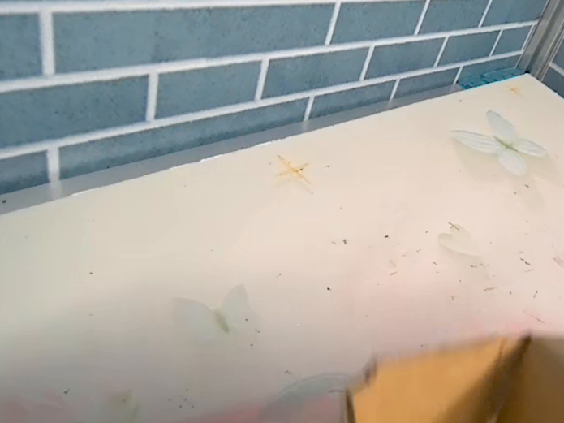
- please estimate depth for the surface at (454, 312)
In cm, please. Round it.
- 35 cm.
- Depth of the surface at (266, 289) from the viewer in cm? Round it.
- 34 cm.
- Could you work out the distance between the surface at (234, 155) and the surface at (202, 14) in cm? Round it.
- 9 cm.
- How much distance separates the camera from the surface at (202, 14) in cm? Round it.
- 39 cm.
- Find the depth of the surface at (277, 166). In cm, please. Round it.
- 43 cm.
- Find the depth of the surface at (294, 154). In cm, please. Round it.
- 44 cm.
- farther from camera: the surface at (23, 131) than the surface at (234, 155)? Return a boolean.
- False
